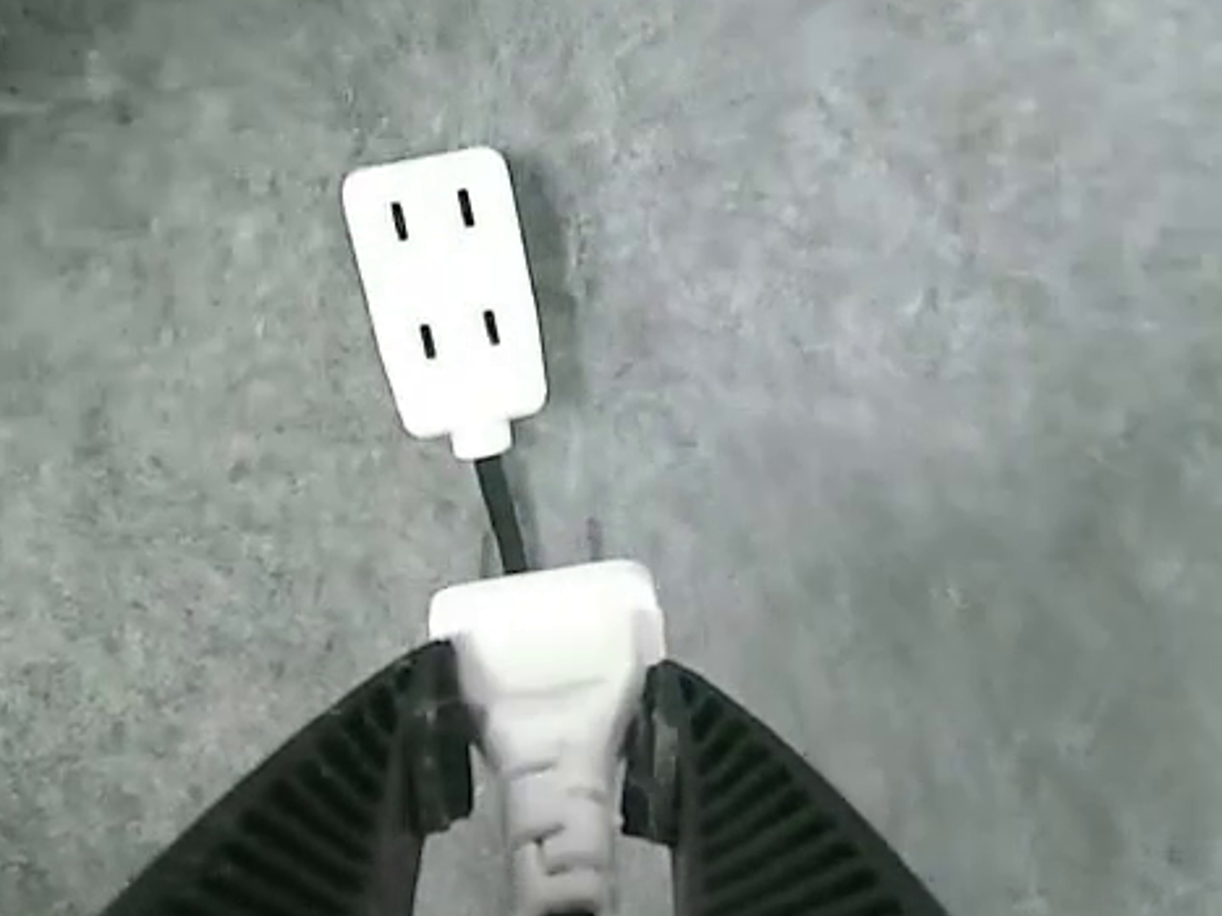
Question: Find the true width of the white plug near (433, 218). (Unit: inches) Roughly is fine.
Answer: I'd say 1 in.

